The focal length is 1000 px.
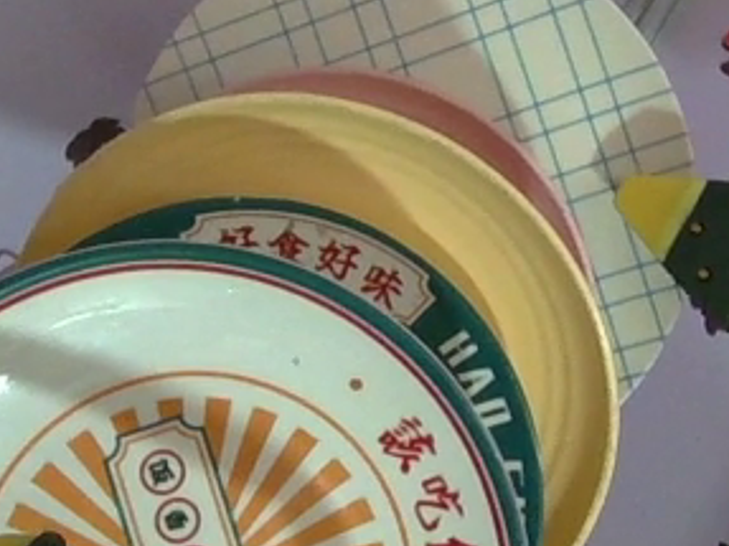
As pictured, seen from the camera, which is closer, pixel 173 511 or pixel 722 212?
pixel 173 511

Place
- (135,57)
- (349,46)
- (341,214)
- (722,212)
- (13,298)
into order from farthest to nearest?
(135,57)
(349,46)
(722,212)
(341,214)
(13,298)

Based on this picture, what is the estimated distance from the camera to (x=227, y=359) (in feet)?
0.840

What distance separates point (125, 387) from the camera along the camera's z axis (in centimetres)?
25.7

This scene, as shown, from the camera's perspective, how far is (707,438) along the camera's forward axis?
0.796 m

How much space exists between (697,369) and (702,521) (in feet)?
0.390

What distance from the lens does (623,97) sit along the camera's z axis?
41.3 centimetres

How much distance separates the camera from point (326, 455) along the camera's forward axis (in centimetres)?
26.0

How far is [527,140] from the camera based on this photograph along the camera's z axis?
428mm

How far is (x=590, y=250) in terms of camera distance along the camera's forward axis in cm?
42.9

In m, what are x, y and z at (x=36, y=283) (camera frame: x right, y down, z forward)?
(-0.080, 0.002, 0.244)

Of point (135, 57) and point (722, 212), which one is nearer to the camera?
point (722, 212)

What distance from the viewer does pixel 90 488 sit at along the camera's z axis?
0.257m

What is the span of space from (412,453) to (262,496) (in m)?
0.040

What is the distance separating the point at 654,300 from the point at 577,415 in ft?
0.432

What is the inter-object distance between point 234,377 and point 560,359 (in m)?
0.107

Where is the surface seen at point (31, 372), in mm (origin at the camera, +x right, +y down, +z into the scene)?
(-83, 24, 251)

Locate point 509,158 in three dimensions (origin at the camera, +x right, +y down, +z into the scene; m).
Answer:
(0.050, -0.040, 0.344)

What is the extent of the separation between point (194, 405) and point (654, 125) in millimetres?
244

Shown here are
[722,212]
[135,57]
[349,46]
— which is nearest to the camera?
[722,212]

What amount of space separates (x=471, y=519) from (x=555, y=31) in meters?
0.235

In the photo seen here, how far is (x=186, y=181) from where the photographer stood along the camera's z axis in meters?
0.304
